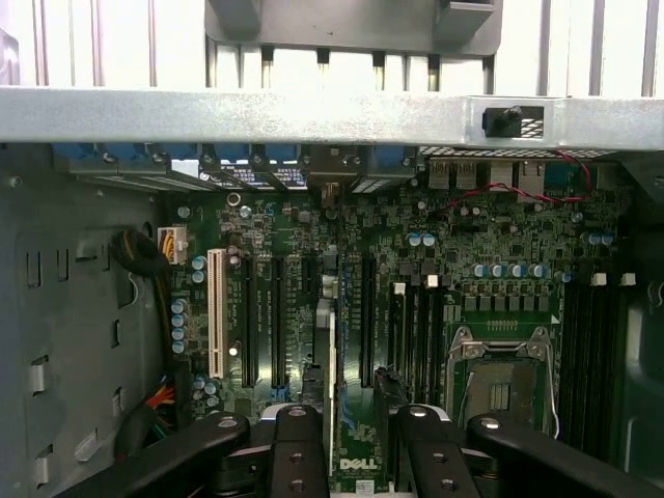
the surface at <291, 375> distance to camera ... 28.4 cm.
range to the surface at <340, 98> ... 12.6 cm.
foreground pick, the surface at <113, 184> vs the surface at <42, 63> ... The surface at <113, 184>.
distance from the surface at <291, 375> to the surface at <340, 98> ... 20.8 cm.
closer: the surface at <363, 357> or the surface at <406, 175> ... The surface at <406, 175>.
the surface at <49, 297> distance from viewpoint ... 16.7 cm.
